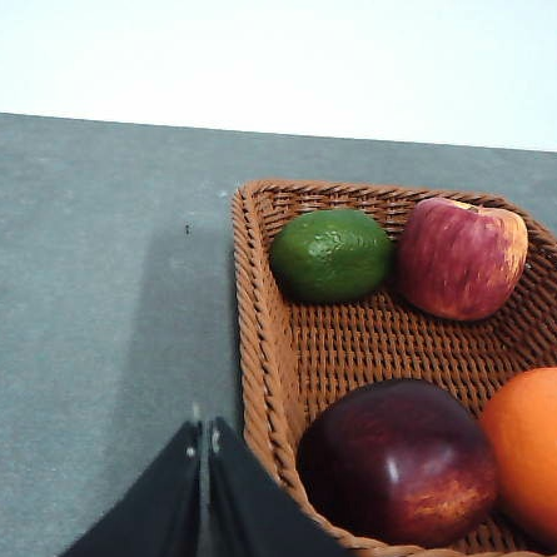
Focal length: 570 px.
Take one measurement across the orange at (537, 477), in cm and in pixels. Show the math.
Physical size: about 6.6 cm
Endpoints: (537, 369), (537, 537)
Apparent size = 537 - 369 = 168 px
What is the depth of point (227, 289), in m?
0.393
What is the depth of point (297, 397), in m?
0.284
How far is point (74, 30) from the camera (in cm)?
66.2
